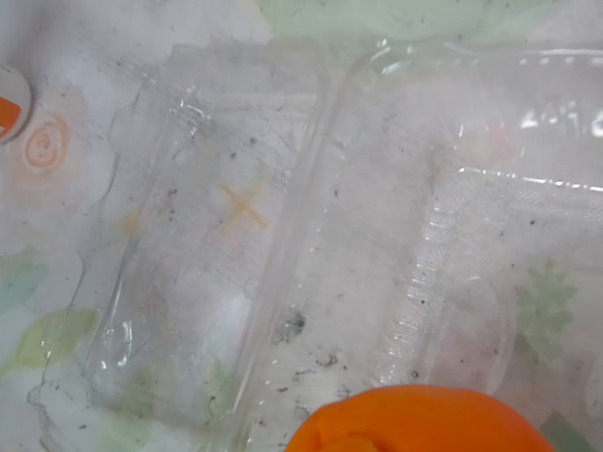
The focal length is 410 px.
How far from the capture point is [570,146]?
0.141 metres

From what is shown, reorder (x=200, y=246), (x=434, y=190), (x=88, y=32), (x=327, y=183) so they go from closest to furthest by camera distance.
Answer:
(x=434, y=190), (x=327, y=183), (x=200, y=246), (x=88, y=32)

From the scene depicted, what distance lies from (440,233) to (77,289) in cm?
18.3

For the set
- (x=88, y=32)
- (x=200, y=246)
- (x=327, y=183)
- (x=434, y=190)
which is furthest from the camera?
(x=88, y=32)

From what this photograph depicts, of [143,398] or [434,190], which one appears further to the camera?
[143,398]

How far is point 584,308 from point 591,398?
1.16 inches

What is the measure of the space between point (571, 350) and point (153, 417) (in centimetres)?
18.0

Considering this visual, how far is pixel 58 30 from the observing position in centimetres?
28.8

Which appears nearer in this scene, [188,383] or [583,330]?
[583,330]

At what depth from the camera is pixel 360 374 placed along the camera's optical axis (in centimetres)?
16.0

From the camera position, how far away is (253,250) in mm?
196

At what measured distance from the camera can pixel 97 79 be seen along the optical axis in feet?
0.870

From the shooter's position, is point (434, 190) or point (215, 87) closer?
point (434, 190)

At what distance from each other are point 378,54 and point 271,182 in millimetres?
72

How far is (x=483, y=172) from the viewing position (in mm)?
155

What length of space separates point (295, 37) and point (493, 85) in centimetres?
9.7

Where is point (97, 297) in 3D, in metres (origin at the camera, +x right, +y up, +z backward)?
(-0.095, -0.034, -0.231)

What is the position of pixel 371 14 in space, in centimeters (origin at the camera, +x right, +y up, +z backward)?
(3.4, 8.8, -19.6)

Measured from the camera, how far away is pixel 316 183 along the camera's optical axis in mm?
189

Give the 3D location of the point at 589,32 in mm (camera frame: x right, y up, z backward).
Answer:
(112, 71, -148)

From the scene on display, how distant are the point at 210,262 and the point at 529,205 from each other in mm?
141

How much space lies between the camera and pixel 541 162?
5.71 inches

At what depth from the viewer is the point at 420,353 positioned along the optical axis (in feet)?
0.494
